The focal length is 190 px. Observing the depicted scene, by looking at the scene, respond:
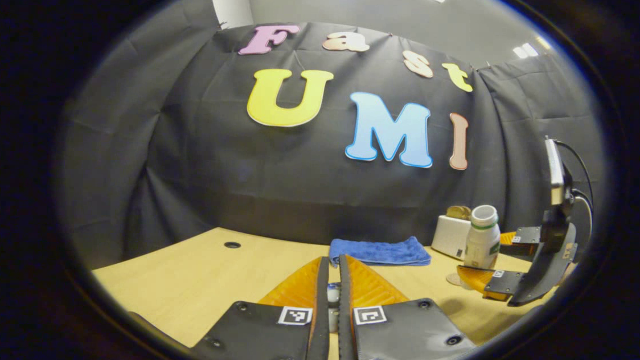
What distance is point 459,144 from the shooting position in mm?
678

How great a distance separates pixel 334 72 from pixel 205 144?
66.3 cm

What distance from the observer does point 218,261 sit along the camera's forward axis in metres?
0.40

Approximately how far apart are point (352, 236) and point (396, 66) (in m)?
0.94

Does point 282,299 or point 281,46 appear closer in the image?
point 282,299

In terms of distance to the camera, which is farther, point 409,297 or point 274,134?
point 274,134

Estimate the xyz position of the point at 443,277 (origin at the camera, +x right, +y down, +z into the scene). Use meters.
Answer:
(0.352, 0.327, 0.364)

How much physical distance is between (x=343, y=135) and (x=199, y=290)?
0.70 metres

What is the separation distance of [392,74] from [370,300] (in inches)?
37.87

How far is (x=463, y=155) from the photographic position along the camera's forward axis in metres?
0.68

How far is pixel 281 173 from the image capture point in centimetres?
64.2

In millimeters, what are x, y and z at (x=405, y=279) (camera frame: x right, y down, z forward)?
(229, 315, 389)

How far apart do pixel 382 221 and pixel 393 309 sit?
25.25 inches

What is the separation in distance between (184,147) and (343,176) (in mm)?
684

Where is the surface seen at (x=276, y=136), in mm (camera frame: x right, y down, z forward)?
(-164, -183, 647)

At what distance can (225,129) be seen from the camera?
632 millimetres

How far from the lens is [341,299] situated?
73 mm

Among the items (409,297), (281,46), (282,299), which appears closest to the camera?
(282,299)

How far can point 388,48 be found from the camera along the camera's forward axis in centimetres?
71.6

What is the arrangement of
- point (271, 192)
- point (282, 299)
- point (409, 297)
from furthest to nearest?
point (271, 192) → point (409, 297) → point (282, 299)

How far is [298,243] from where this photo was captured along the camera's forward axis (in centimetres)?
65.5

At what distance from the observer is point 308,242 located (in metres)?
0.66
